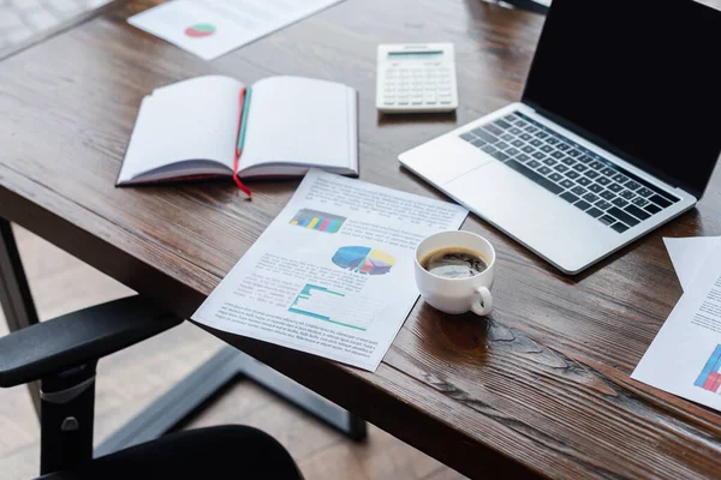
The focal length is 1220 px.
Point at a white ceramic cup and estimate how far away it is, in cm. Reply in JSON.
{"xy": [457, 287], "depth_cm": 119.7}
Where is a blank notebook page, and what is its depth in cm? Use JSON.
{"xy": [185, 126], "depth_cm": 145.6}
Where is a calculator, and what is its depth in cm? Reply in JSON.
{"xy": [416, 78], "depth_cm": 154.5}
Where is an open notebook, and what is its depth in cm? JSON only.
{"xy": [268, 131], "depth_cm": 144.7}
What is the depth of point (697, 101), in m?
1.302
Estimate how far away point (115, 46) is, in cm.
165.4
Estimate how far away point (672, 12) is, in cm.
130.6
